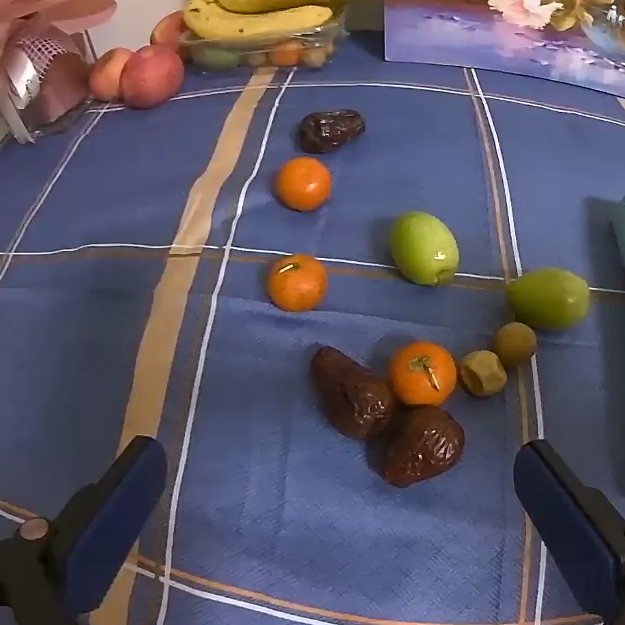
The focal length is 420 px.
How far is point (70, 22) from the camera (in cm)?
25.8
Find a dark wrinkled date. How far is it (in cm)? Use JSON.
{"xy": [323, 130], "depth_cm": 30.7}
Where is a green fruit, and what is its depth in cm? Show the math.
Location: (422, 244)
Edges: (390, 248), (457, 248)
Apparent size = 457 - 390 = 67 px
Real size ≈ 4.0 cm
Distance from the camera = focal length · real size / apparent size = 420 · 4.0 / 67 = 25.1 cm
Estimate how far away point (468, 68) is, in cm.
39.2
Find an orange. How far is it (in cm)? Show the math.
Location: (422, 376)
Edges: (388, 373), (456, 373)
Apparent size = 456 - 388 = 68 px
Real size ≈ 3.5 cm
Distance from the camera = focal length · real size / apparent size = 420 · 3.5 / 68 = 21.6 cm
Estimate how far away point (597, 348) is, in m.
0.23
